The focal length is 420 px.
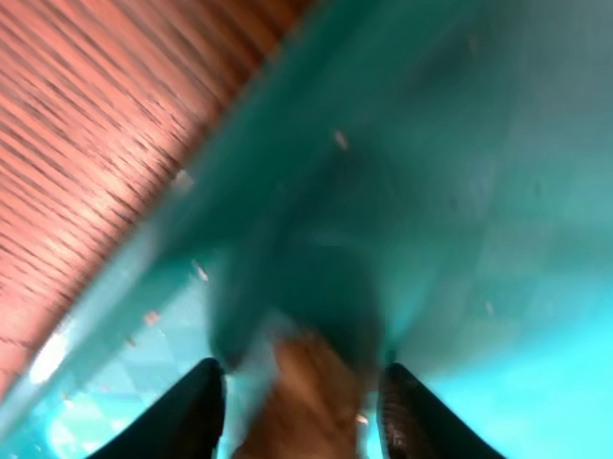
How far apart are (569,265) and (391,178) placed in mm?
42

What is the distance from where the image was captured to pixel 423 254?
0.261 ft

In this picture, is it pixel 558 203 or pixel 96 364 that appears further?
pixel 96 364

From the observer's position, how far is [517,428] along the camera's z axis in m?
0.116

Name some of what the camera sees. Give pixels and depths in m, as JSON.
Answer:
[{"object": "scrap", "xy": [302, 394], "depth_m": 0.090}]

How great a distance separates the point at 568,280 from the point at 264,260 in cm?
6.1

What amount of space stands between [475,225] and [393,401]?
0.122 ft

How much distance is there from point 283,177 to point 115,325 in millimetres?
54

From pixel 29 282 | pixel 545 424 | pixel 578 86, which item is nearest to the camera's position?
pixel 578 86

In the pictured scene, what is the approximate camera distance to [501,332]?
0.094 m

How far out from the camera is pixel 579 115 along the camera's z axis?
0.214ft

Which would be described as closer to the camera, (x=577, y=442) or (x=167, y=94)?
(x=167, y=94)

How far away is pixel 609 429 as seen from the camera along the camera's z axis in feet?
0.381

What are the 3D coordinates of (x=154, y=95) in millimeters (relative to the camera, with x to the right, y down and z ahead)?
(-23, -21, 65)

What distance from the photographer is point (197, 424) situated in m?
0.073

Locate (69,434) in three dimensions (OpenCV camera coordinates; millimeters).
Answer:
(-69, 60, 121)

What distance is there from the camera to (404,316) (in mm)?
89

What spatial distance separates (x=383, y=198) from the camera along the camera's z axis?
72 millimetres
